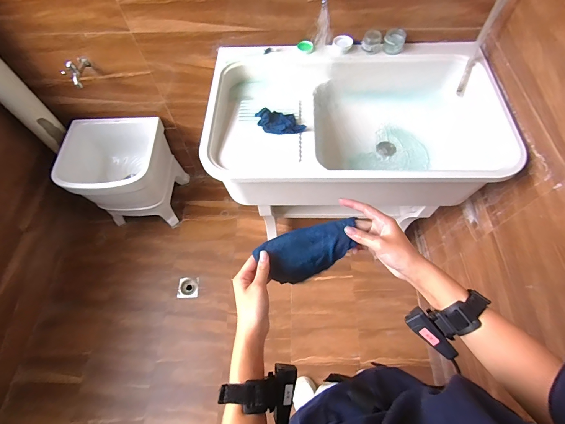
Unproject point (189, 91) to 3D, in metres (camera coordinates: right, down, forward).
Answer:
(-0.404, -0.522, 1.274)

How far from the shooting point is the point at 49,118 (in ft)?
4.318

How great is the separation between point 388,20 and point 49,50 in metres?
1.258

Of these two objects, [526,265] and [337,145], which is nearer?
[526,265]

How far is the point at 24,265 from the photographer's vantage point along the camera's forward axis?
55.86 inches

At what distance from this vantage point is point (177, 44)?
1.098 m

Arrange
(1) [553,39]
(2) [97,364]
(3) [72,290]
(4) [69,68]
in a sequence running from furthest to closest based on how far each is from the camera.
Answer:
1. (3) [72,290]
2. (2) [97,364]
3. (4) [69,68]
4. (1) [553,39]

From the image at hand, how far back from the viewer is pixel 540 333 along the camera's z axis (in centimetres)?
79.4

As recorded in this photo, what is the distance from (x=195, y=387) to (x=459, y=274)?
47.03 inches

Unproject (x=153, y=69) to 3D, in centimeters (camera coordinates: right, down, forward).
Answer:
(-52.3, -57.8, 119.4)

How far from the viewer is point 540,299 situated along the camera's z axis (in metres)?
0.793

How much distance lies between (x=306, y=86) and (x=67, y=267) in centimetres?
153.6

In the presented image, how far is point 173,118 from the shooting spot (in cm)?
140.4

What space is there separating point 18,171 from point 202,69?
101.5cm

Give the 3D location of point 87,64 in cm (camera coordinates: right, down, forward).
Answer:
(-76.2, -57.6, 115.1)

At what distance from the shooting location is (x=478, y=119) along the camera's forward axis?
0.948 metres

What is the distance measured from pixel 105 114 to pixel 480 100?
5.077 feet

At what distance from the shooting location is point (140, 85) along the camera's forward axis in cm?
125.1

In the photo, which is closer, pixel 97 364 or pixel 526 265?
pixel 526 265

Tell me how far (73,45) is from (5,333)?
1.286 meters

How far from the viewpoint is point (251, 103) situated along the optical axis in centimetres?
102.4

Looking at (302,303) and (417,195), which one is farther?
(302,303)

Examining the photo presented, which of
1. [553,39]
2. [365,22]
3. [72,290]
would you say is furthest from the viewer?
[72,290]
